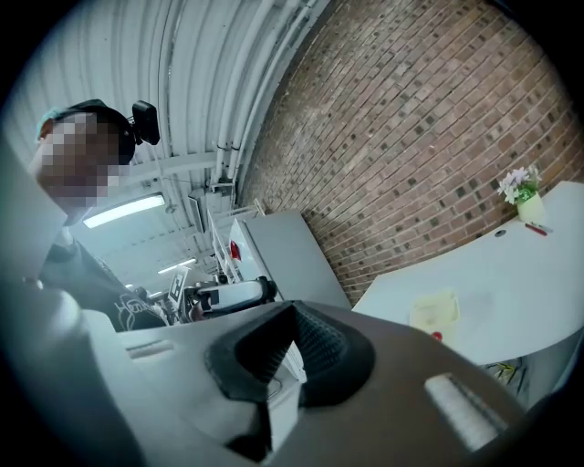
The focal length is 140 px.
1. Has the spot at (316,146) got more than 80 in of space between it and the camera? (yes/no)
No
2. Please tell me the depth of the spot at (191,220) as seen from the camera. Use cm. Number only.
262.5
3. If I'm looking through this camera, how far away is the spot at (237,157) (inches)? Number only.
57.7
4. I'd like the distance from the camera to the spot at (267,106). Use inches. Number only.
44.2
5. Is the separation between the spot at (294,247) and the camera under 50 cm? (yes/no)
No
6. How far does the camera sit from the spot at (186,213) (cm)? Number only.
238.1
